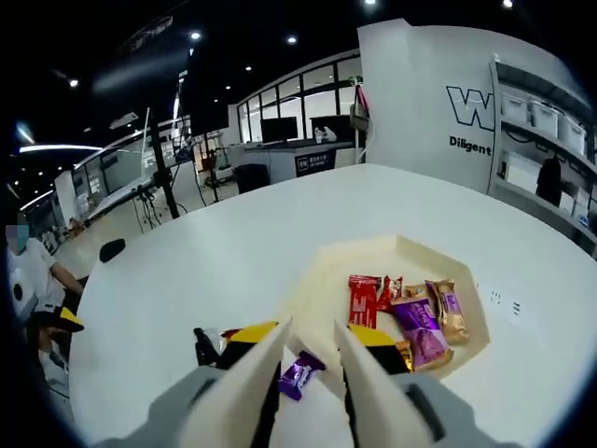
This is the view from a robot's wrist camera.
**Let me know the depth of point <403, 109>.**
Approximately 1.804 m

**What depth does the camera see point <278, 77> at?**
Approximately 3.608 m

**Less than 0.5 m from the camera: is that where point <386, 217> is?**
Yes

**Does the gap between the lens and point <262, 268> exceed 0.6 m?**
No

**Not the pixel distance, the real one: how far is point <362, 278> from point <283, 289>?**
Approximately 0.095 m

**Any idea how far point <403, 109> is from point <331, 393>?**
Approximately 2.599 m

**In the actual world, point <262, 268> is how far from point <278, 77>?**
Approximately 5.213 m

